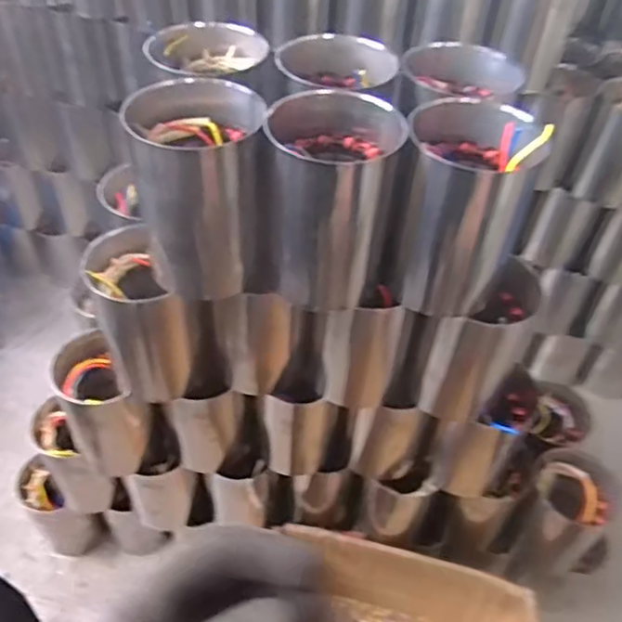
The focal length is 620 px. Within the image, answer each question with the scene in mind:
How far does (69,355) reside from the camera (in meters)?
0.592

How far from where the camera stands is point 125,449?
0.626 m

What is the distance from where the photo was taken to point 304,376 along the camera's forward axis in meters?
0.579

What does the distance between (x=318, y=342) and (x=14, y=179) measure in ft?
2.335

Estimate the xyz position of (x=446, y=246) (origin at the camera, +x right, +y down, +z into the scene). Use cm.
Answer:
(9.7, -4.6, 44.4)

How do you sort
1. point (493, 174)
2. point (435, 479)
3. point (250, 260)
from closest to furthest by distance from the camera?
point (493, 174), point (250, 260), point (435, 479)

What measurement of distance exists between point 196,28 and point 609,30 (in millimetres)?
730

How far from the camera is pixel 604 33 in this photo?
93.9 centimetres

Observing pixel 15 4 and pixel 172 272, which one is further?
pixel 15 4

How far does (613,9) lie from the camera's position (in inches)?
36.20

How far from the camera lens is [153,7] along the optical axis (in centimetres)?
76.8

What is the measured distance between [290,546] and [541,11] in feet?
2.082

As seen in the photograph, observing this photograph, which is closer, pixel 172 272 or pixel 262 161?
pixel 262 161

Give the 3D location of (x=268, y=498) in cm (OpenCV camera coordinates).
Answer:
(-4.9, 22.0, 72.7)

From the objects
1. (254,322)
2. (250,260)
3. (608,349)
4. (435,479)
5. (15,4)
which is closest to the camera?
(250,260)

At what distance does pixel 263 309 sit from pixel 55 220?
27.07 inches

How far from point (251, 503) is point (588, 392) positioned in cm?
64.9

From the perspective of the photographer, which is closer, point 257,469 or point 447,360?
point 447,360

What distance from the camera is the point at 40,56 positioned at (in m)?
0.861

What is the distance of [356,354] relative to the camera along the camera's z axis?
0.539m

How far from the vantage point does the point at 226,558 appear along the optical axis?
27.2 centimetres

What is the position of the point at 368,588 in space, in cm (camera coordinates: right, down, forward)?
(7.1, 34.4, 77.1)

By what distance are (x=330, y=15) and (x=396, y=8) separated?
7.6cm
